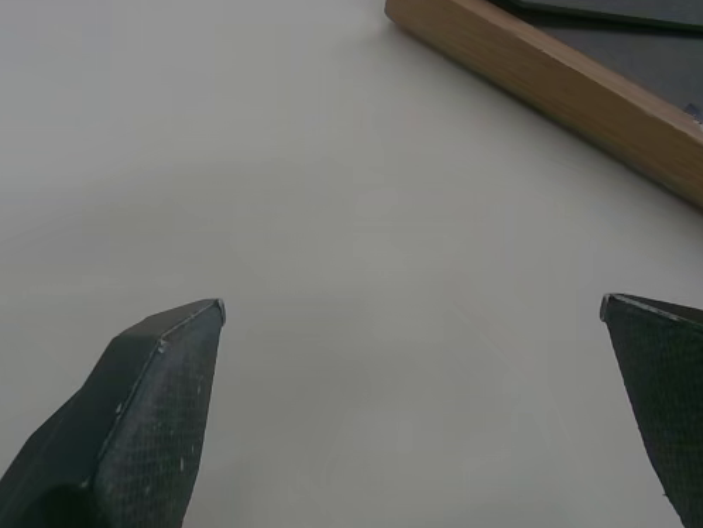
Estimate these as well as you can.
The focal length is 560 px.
Which of the two, the surface at column 549, row 106 or the surface at column 189, row 482, is further from the camera?
The surface at column 549, row 106

closer to camera: the surface at column 196, row 381 or the surface at column 397, row 473?
The surface at column 196, row 381

Estimate the real-world distance between the surface at column 189, row 482 and the surface at column 397, row 473. No need to be exact. Don't use digits.
Fifty-four millimetres

Give me the depth of the surface at column 585, row 96. No need to be exact. Don't use digits.
One hundred ninety-three millimetres

What's the depth to the surface at column 360, row 33? No need to be exact. Don't use digits.
Two hundred fifteen millimetres

Let me check the distance from the surface at column 549, row 106 to the surface at column 585, row 96. No need to be exact. Don't use digits.
Thirteen millimetres

What distance is the surface at column 682, row 233 from the camera at? No need to be exact. Don't use digits.
One hundred eighty-seven millimetres

Report the point-to-point distance between the surface at column 196, row 381 and the surface at column 682, row 233. No need to be exact. Don't use digits.
One hundred seventy-two millimetres

